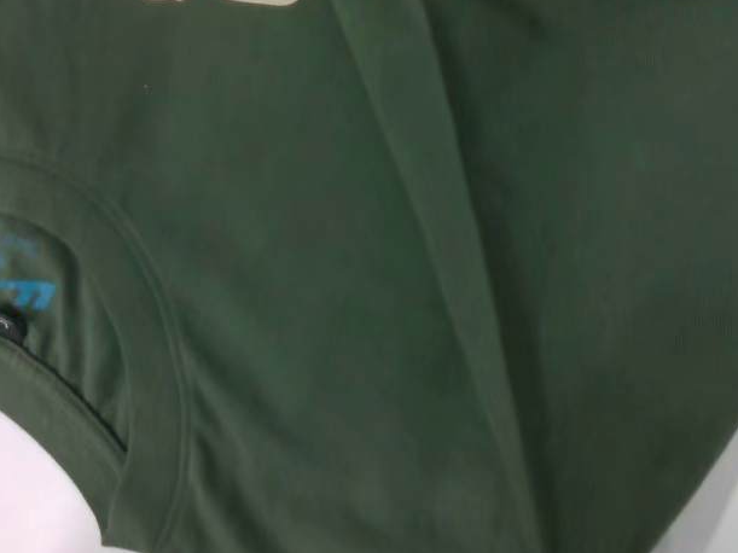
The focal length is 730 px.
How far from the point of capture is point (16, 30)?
0.900ft

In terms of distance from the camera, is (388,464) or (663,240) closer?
(663,240)

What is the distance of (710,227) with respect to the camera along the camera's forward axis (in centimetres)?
18.5

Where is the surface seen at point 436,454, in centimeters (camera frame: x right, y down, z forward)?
(2.0, 5.4, 22.0)

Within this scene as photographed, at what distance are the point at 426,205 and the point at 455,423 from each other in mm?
65

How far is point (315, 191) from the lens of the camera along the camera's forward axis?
9.08 inches

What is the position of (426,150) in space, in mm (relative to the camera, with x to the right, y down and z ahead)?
(17, -37, 214)

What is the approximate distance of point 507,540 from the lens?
0.701ft

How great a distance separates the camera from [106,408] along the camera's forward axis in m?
0.267

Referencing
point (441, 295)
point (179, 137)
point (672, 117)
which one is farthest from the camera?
point (179, 137)

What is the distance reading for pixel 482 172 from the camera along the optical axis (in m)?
0.207

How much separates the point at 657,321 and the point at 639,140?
4.7 centimetres

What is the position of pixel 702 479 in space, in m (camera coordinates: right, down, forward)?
(0.087, 0.053, 0.191)

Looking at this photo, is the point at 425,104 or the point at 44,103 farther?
the point at 44,103

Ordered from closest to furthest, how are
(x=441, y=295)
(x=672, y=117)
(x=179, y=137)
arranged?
1. (x=672, y=117)
2. (x=441, y=295)
3. (x=179, y=137)

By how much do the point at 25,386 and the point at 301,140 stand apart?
0.482ft

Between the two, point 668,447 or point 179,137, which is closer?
point 668,447

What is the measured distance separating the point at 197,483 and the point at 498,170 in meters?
0.146

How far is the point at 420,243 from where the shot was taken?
0.218 metres

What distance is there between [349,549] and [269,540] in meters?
0.028

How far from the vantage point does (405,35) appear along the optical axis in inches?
8.39

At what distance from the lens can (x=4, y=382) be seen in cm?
28.6

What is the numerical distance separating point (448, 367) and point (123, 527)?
0.137m
